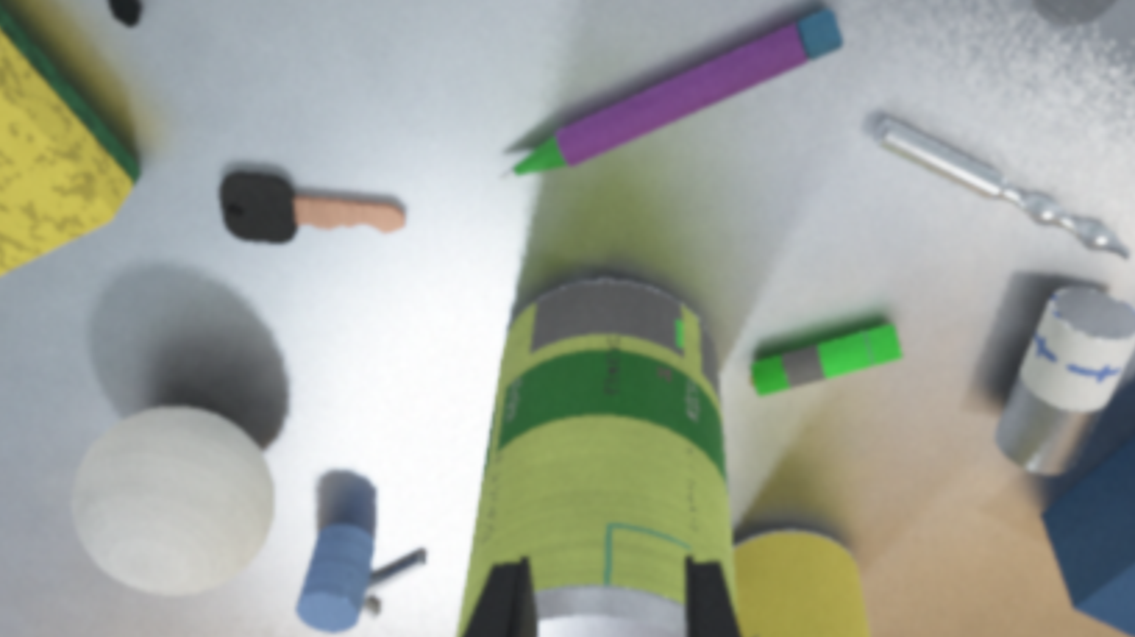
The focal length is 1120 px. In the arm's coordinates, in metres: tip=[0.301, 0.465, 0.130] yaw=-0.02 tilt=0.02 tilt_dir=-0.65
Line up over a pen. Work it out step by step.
Pen: at (685, 95)
Spot straight below the gripper: (628, 44)
Gap right in the picture: about 0.014 m
Gap up in the picture: about -0.010 m
Picture right, in the arm's axes = (cos(yaw), sin(yaw)) = (cos(-0.02), sin(-0.02)) = (1.000, -0.020)
Picture up, in the arm's axes = (-sin(yaw), cos(yaw)) = (0.020, 1.000)
Move = gap right * picture right + gap up * picture up = 0.014 * (1.000, -0.020) + (-0.010) * (0.020, 1.000) = (0.014, -0.010) m
New position = tip + move = (0.301, 0.465) + (0.014, -0.010) = (0.315, 0.455) m
Distance to move = sqrt(0.014^2 + (-0.010)^2) = 0.017 m
Lined up before the move (within 0.02 m)? 0.017 < 0.02, so yes
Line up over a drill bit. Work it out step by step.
Drill bit: at (991, 184)
Spot straight below the gripper: (628, 44)
Gap right in the picture: about 0.094 m
Gap up in the picture: about -0.036 m
Picture right, in the arm's axes = (cos(yaw), sin(yaw)) = (cos(-0.02), sin(-0.02)) = (1.000, -0.020)
Picture up, in the arm's axes = (-sin(yaw), cos(yaw)) = (0.020, 1.000)
Move = gap right * picture right + gap up * picture up = 0.094 * (1.000, -0.020) + (-0.036) * (0.020, 1.000) = (0.093, -0.038) m
New position = tip + move = (0.301, 0.465) + (0.093, -0.038) = (0.394, 0.427) m
Distance to move = sqrt(0.093^2 + (-0.038)^2) = 0.100 m
Lined up before the move (within 0.02 m)? 0.100 >= 0.02, so no
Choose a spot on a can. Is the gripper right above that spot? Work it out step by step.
Can: at (605, 513)
Spot straight below the gripper: (628, 44)
Gap right in the picture: about -0.006 m
Gap up in the picture: about -0.065 m
Picture right, in the arm's axes = (cos(yaw), sin(yaw)) = (cos(-0.02), sin(-0.02)) = (1.000, -0.020)
Picture up, in the arm's axes = (-sin(yaw), cos(yaw)) = (0.020, 1.000)
Move = gap right * picture right + gap up * picture up = -0.006 * (1.000, -0.020) + (-0.065) * (0.020, 1.000) = (-0.007, -0.065) m
New position = tip + move = (0.301, 0.465) + (-0.007, -0.065) = (0.294, 0.400) m
Distance to move = sqrt((-0.007)^2 + (-0.065)^2) = 0.065 m
Lined up (within 0.02 m)? 0.065 >= 0.02, so no
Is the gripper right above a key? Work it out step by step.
Key: at (290, 210)
Spot straight below the gripper: (628, 44)
Gap right in the picture: about -0.091 m
Gap up in the picture: about -0.042 m
Picture right, in the arm's axes = (cos(yaw), sin(yaw)) = (cos(-0.02), sin(-0.02)) = (1.000, -0.020)
Picture up, in the arm's axes = (-sin(yaw), cos(yaw)) = (0.020, 1.000)
Move = gap right * picture right + gap up * picture up = -0.091 * (1.000, -0.020) + (-0.042) * (0.020, 1.000) = (-0.092, -0.040) m
New position = tip + move = (0.301, 0.465) + (-0.092, -0.040) = (0.209, 0.425) m
Distance to move = sqrt((-0.092)^2 + (-0.040)^2) = 0.100 m
Lined up (within 0.02 m)? 0.100 >= 0.02, so no
